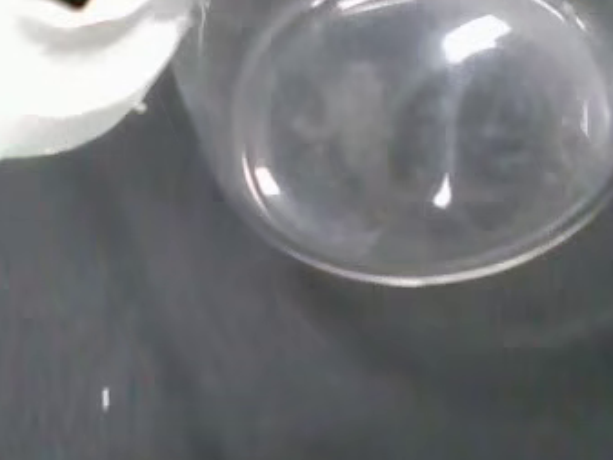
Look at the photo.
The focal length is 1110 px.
the spot at pixel (x=470, y=346) z-depth - 16.0 cm
the spot at pixel (x=342, y=324) to the spot at pixel (x=235, y=200) straight line - 2.8 cm
depth reading for the spot at pixel (x=337, y=420) - 15.1 cm
the spot at pixel (x=401, y=337) depth estimate - 16.1 cm
